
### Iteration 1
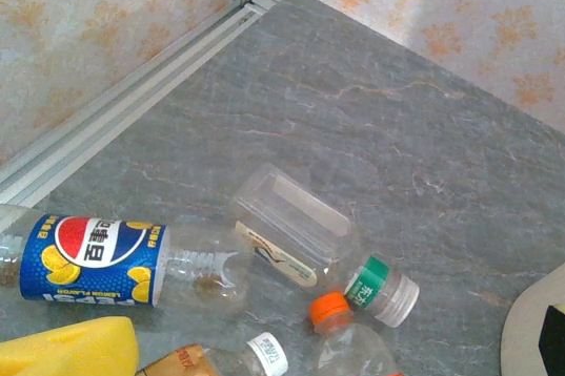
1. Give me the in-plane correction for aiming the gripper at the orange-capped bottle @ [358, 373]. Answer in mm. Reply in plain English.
Adjust 15 mm right and 167 mm down.

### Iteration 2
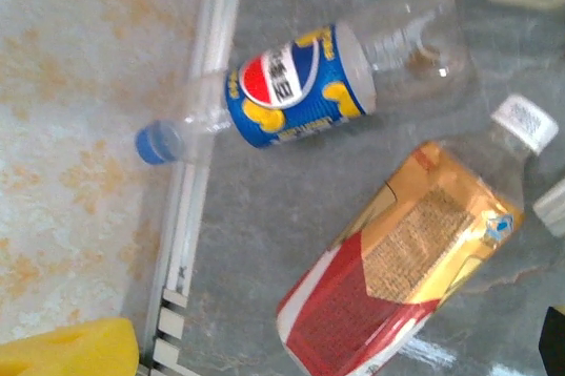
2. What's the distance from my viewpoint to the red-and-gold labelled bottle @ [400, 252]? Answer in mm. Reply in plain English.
It's about 205 mm away.

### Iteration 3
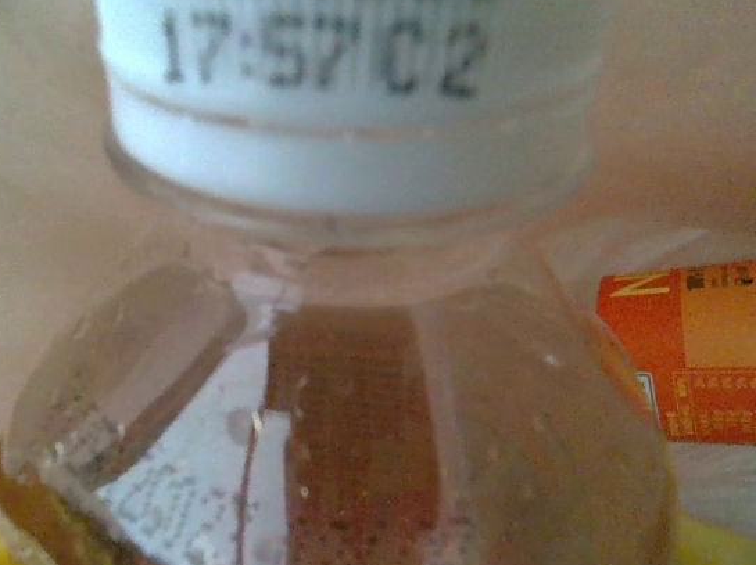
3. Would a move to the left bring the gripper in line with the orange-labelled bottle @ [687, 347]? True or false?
False
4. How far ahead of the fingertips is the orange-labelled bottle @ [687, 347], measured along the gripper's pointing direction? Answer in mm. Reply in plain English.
The orange-labelled bottle @ [687, 347] is 79 mm ahead.
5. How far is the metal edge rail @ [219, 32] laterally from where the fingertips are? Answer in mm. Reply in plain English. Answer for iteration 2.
About 100 mm left.
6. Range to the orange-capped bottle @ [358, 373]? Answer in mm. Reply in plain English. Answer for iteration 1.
Somewhere near 274 mm.
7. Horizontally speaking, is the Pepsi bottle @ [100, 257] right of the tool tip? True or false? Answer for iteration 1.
False
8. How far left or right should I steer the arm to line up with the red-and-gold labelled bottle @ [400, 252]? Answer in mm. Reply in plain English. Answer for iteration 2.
31 mm right to line up with the red-and-gold labelled bottle @ [400, 252].
